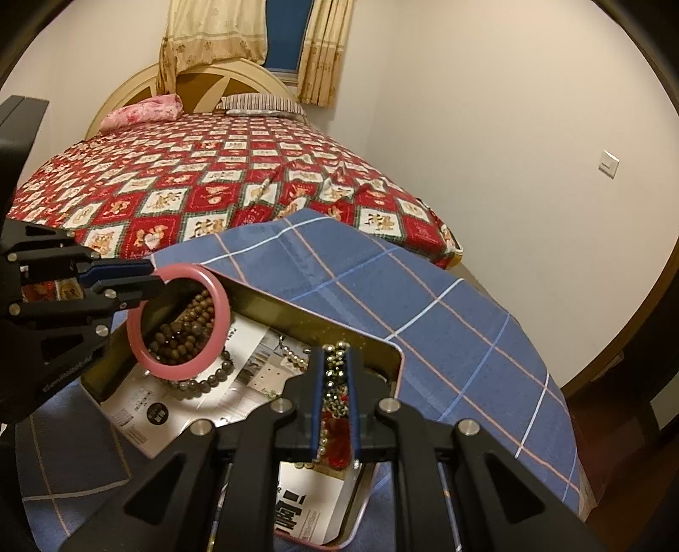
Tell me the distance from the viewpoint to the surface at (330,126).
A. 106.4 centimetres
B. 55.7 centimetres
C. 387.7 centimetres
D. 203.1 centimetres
D

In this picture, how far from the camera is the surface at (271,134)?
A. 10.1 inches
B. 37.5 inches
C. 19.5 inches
B

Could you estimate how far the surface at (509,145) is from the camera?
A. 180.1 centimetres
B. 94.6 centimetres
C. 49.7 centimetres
B

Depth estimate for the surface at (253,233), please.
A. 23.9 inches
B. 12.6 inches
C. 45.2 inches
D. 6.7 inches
B

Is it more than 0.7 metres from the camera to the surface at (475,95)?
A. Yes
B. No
A

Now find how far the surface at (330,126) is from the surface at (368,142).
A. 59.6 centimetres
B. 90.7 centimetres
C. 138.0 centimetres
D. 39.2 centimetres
D

